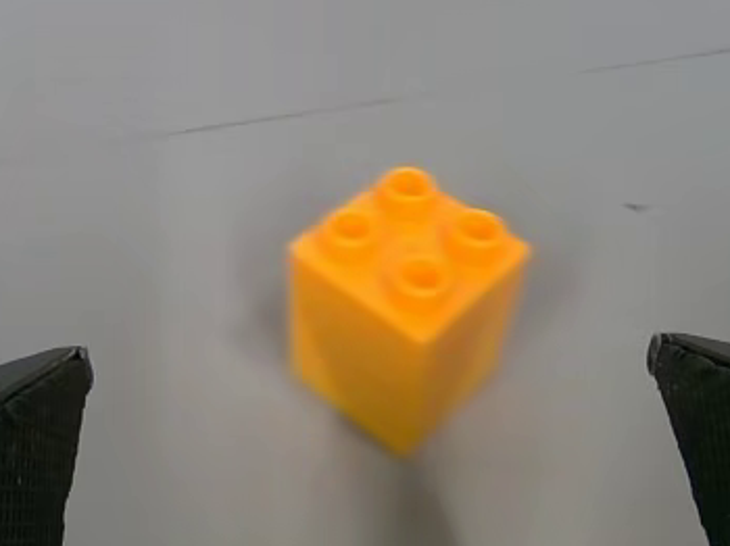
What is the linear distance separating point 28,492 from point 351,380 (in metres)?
0.088

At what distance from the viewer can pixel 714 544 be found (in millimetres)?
88

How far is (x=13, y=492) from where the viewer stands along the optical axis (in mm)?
71

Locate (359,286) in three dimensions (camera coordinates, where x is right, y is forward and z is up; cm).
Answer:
(-0.1, 14.4, -0.3)

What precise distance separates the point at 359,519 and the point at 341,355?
3.1cm

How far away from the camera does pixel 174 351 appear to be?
0.567 ft

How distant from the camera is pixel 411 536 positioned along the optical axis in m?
0.151

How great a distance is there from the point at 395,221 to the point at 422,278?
1.5 centimetres

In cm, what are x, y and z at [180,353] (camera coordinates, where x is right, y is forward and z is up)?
(-3.9, 17.3, -1.7)

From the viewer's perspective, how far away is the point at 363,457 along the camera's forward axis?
0.532ft

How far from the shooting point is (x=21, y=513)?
0.073m

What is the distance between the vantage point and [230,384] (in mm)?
169

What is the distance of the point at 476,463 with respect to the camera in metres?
0.163

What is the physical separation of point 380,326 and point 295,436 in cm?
3.7

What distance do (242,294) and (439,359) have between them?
0.059m

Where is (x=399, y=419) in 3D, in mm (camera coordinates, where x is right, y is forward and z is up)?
(6, 155, -28)

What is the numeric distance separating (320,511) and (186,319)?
0.053 meters

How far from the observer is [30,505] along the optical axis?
0.075 m
